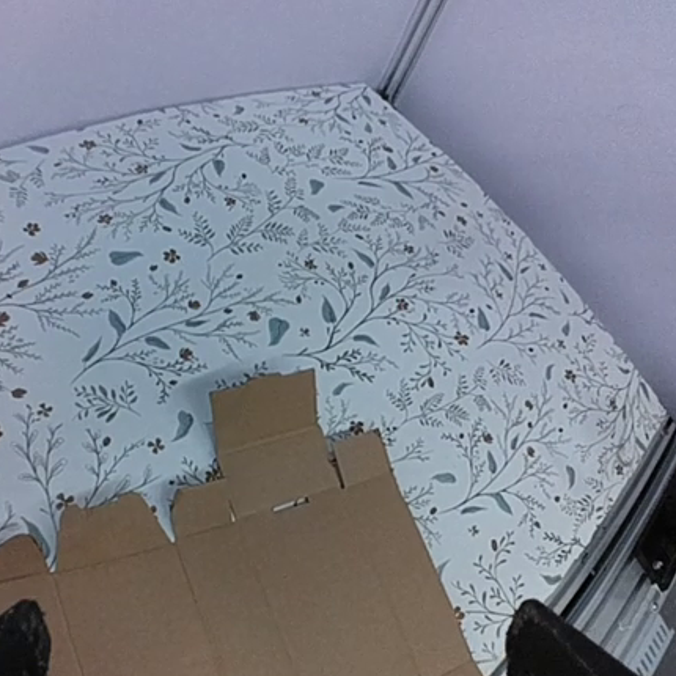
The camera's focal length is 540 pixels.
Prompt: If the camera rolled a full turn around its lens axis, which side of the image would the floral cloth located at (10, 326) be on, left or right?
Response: left

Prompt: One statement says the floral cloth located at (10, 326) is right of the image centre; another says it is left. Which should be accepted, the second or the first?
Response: the second

